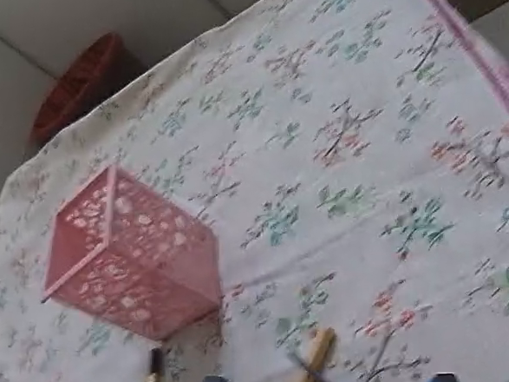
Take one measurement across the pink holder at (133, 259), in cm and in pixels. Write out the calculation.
Physical span ≈ 8.9 cm
Opposite edges: (114, 323), (162, 196)
Apparent span = sqrt((162 - 114)^2 + (323 - 196)^2) = 136 px
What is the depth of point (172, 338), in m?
0.365
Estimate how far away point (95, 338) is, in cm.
42.3
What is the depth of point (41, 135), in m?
0.875
